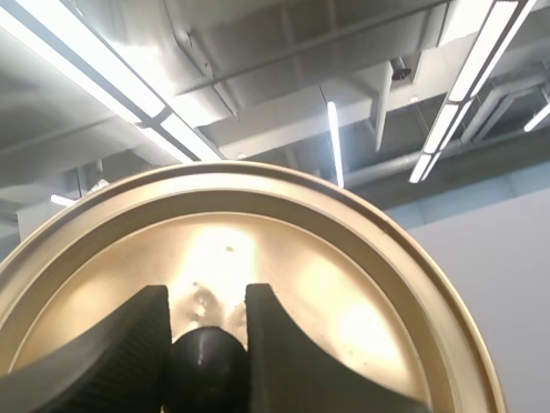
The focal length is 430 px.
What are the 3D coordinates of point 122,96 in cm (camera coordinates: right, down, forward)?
(-68.8, -49.9, 189.7)

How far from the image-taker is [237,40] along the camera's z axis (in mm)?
1973

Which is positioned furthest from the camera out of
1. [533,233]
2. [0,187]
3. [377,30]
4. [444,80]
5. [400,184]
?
[400,184]

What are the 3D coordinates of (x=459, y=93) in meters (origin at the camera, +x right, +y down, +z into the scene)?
(1.199, -0.735, 2.829)

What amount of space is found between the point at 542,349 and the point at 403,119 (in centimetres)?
450.7

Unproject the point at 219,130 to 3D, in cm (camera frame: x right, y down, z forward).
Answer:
(-47.5, -64.3, 361.4)

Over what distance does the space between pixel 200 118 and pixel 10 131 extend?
103.1 centimetres

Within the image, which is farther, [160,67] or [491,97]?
[491,97]

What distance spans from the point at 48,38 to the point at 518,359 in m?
1.610

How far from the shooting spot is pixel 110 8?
1.998 meters

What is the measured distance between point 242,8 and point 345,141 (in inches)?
115.37

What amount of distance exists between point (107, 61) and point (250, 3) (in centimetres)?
65.2

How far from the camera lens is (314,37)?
2.072m

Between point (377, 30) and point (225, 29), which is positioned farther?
point (377, 30)

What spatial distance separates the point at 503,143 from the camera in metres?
5.104

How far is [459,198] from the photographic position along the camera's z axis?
5.104 metres

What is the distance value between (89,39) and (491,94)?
376.9 centimetres

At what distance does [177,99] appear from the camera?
229.9 cm

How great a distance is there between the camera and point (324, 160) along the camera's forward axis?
4.609m

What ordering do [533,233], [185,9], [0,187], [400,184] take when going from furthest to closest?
[400,184], [0,187], [185,9], [533,233]

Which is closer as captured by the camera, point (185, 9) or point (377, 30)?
point (185, 9)

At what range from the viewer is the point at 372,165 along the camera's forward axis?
15.781 feet

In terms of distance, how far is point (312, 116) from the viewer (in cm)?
374.4
